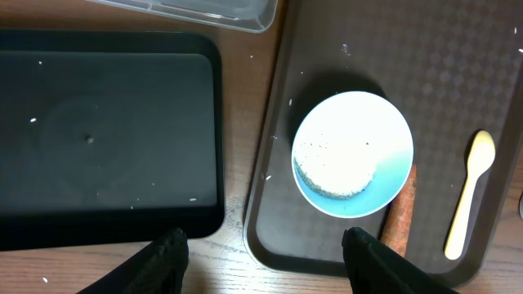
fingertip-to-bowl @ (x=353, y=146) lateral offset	0.098 meters right
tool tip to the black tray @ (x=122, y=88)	0.233 meters
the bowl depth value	0.286 meters
